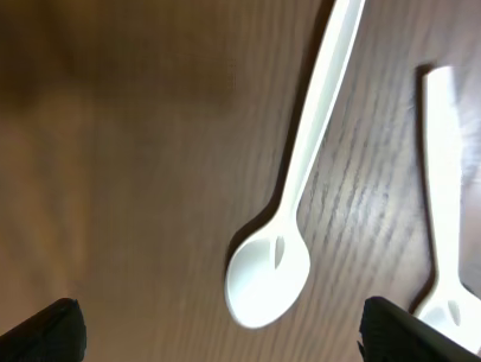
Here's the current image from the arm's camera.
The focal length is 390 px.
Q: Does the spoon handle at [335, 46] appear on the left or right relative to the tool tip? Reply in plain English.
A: Right, no doubt.
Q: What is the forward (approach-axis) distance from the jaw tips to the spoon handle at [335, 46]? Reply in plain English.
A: Around 81 mm forward.
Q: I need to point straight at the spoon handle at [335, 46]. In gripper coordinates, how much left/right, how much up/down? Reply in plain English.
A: Go 45 mm right and 60 mm up.
